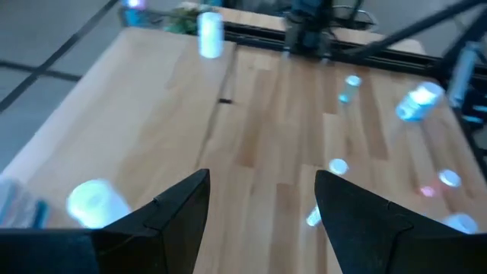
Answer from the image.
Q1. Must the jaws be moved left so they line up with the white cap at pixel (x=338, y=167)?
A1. No

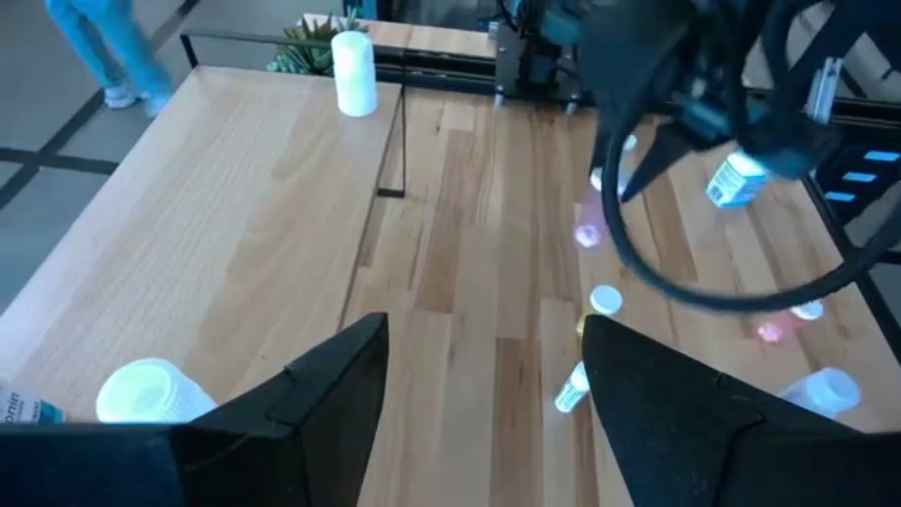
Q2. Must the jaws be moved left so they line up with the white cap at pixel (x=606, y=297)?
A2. No

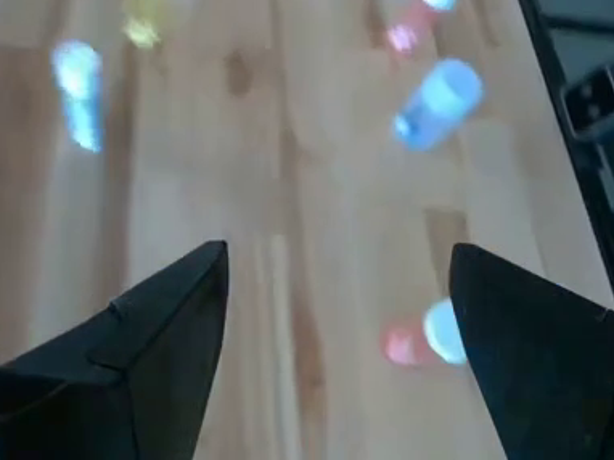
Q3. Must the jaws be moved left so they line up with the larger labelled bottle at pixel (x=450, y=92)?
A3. No

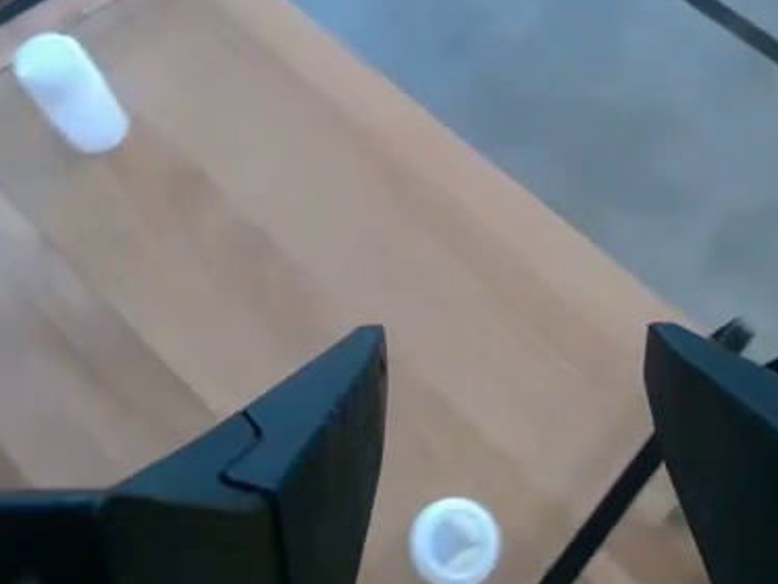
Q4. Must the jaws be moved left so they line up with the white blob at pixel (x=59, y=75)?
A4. Yes

